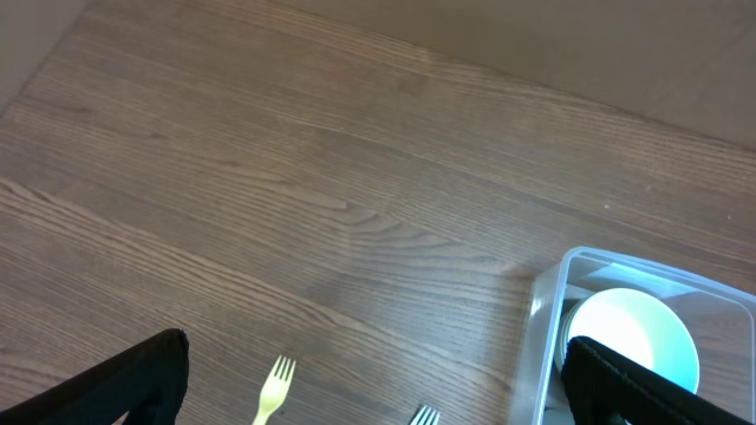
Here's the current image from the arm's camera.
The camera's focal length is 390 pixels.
Query: Going to the fork @ column 274, row 391 and then back again, does the gripper move leftward first, in the camera's view?
A) yes
B) no
Result: A
Query: Suppose the fork @ column 274, row 391 stays put and the gripper edges left from the camera's view. Does the gap between them shrink?
A) no
B) yes
Result: B
